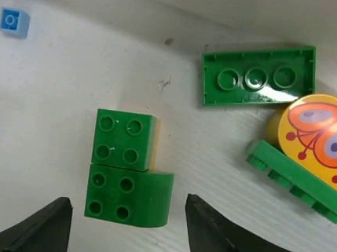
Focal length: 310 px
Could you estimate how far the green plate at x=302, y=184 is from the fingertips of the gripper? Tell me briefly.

Straight-line range from the fingertips to the green plate at x=302, y=184: 92 millimeters.

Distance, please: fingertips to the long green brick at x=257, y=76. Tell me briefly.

Measured at the fingertips, my distance to the long green brick at x=257, y=76 is 108 millimeters.

